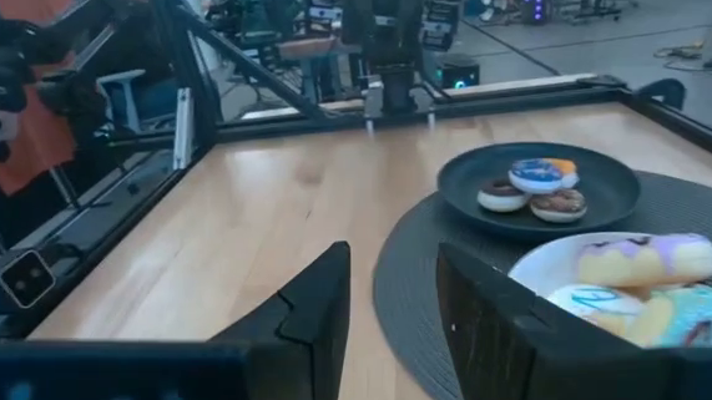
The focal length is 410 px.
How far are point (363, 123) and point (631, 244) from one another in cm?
51.8

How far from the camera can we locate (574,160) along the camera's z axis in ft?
1.49

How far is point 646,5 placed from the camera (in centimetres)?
376.2

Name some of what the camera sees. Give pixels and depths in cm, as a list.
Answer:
- small donuts (544, 190): 37.8 cm

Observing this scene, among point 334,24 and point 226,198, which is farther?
point 226,198

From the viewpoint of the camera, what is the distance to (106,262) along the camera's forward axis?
441 mm

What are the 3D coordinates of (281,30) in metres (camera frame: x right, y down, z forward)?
(-0.418, -0.949, 2.276)

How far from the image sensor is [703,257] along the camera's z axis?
9.21 inches

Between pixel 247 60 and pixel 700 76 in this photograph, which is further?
pixel 700 76

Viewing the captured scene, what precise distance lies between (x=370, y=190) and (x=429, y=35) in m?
0.21

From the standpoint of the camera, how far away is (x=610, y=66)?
285.7 centimetres

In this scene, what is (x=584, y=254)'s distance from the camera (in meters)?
0.28

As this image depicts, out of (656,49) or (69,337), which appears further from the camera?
(656,49)

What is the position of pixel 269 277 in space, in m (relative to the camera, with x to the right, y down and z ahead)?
(-0.080, 0.072, 0.379)

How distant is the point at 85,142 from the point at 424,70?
0.62 metres

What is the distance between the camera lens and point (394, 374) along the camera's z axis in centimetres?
26.7

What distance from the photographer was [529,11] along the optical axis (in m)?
3.78

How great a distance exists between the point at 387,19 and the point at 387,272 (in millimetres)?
317
